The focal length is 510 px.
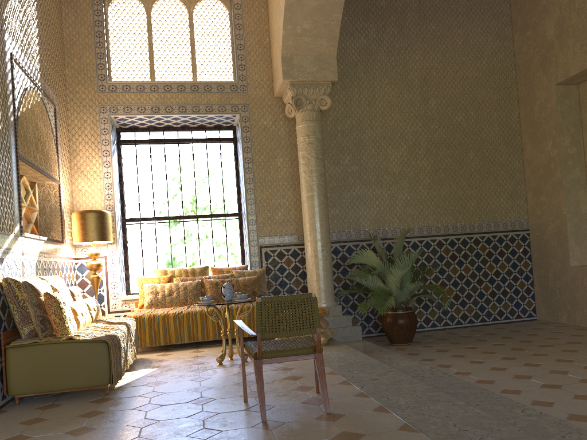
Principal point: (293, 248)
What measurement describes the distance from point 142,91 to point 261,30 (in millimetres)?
3099

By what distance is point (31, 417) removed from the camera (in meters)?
5.69

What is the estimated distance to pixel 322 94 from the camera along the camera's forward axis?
10.9 metres

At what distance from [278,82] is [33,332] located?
7.23m

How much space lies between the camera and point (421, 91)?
12457 mm

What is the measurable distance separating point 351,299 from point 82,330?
21.1ft

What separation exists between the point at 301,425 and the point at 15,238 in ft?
16.1

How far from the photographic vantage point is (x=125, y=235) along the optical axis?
11.9 m

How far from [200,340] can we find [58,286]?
3108mm

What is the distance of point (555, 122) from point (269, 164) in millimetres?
6693

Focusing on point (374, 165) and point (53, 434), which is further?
point (374, 165)

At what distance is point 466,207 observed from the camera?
12576mm

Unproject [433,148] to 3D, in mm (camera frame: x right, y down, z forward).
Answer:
(3427, -2462, 12461)

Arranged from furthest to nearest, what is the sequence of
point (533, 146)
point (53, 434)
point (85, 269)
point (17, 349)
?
point (533, 146) → point (85, 269) → point (17, 349) → point (53, 434)

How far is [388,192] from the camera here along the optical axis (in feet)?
40.0

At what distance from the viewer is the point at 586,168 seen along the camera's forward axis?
11730 mm

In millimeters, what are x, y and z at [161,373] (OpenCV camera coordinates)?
(-1975, 1877, 7588)

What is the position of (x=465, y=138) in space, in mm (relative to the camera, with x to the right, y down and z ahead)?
(4292, -2742, 12646)

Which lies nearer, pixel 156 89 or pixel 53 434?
pixel 53 434

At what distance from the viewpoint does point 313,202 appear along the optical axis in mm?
10862

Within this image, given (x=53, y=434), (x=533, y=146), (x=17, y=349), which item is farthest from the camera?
(x=533, y=146)

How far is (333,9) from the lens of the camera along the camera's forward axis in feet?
33.5

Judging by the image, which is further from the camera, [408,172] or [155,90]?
[408,172]
